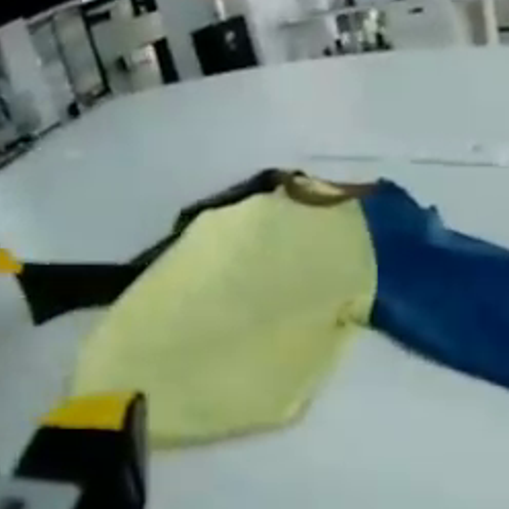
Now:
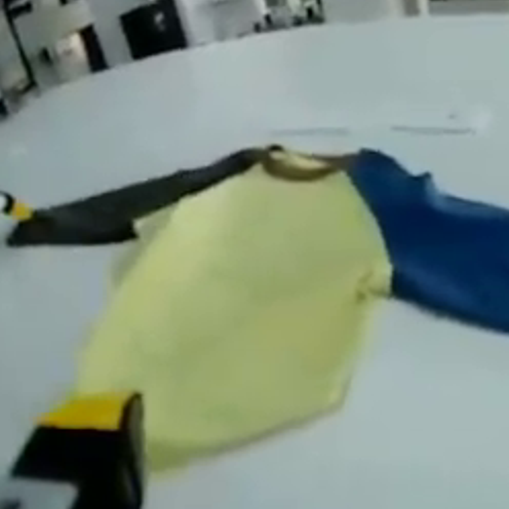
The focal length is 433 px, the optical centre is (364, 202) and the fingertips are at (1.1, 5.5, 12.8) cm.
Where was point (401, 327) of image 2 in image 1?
[375, 359]
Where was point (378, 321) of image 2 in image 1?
[353, 349]
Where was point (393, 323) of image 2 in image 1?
[367, 353]
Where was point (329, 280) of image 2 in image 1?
[315, 303]
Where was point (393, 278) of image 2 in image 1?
[373, 308]
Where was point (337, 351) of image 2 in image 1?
[306, 371]
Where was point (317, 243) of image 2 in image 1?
[315, 266]
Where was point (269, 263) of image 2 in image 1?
[266, 281]
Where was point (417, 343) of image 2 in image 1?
[382, 375]
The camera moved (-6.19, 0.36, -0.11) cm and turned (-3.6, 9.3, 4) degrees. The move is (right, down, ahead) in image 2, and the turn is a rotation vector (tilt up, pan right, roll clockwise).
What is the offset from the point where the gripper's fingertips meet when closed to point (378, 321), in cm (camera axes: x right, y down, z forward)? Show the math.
Same point in image 1: (353, 349)
Lens distortion: small
Without the rotation = (353, 349) rotated by (3.6, -9.3, -4) degrees = (292, 324)
Disparity in x = 292 - 378 = -86 px
Pixels from centre = 292 - 364 = -72 px
Depth = (focal length * move right - pixels from centre * move ahead) / disparity = (433 * (-6.19) - (-72) * (-0.11)) / (-86) = (-2680.27 - 7.92) / (-86) = -2688.19 / (-86) = 31.3 cm
Right of the camera: about 1.0 cm
Down from the camera: about 8.8 cm
Offset = (right, down, depth) - fingertips = (1.0, 8.8, 31.3) - (1.1, 5.5, 12.8) = (-0.1, 3.3, 18.5) cm
If I closed now, would that point be between the fingertips? no
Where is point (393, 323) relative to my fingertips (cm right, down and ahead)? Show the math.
Same point in image 1: (367, 353)
Lens distortion: small
Without the rotation = (367, 353) rotated by (3.6, -9.3, -4) degrees = (306, 326)
Disparity in x = 306 - 393 = -87 px
Pixels from centre = 306 - 364 = -58 px
Depth = (focal length * move right - pixels from centre * move ahead) / disparity = (433 * (-6.19) - (-58) * (-0.11)) / (-87) = (-2680.27 - 6.38) / (-87) = -2686.65 / (-87) = 30.9 cm
Right of the camera: about 2.1 cm
Down from the camera: about 8.9 cm
Offset = (right, down, depth) - fingertips = (2.1, 8.9, 30.9) - (1.1, 5.5, 12.8) = (1.0, 3.4, 18.1) cm
If I closed now, would that point be between the fingertips? no
